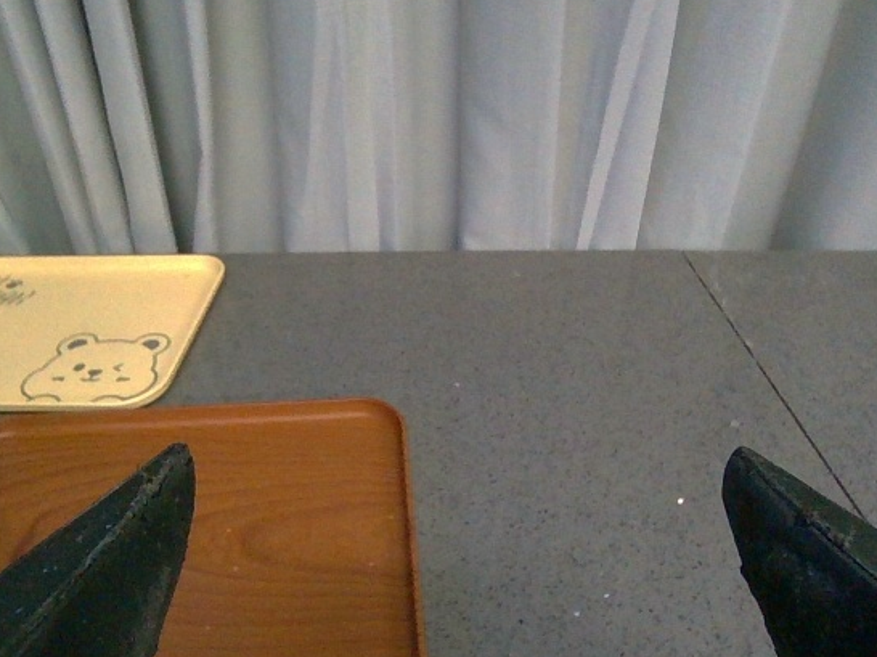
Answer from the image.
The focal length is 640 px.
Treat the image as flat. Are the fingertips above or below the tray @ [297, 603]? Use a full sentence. In the image, the fingertips are above the tray @ [297, 603].
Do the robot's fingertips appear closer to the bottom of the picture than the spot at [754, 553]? No.
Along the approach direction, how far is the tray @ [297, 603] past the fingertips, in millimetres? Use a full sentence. Along the gripper's pointing direction, the tray @ [297, 603] lies ahead of the fingertips by 144 mm.
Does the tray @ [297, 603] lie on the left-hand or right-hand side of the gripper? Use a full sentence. In the photo, the tray @ [297, 603] is found to the left of the gripper.
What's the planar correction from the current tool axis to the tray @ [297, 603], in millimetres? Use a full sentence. To center the tray @ [297, 603] on the tool axis, the gripper moves 67 mm left and 233 mm down.
